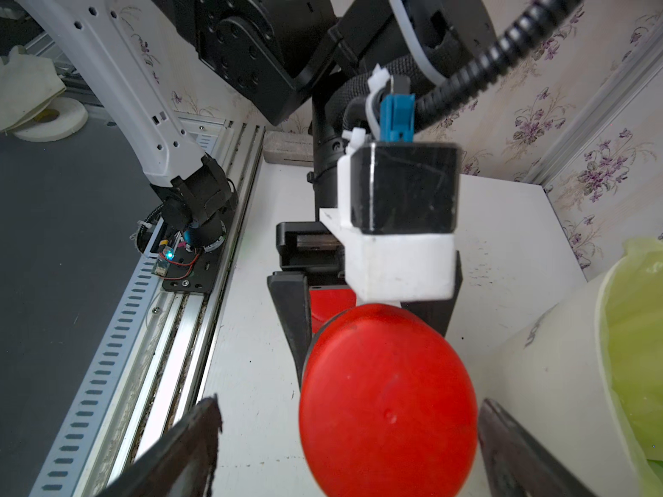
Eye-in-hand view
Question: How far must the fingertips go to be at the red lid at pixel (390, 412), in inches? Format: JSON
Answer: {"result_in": 0.6}

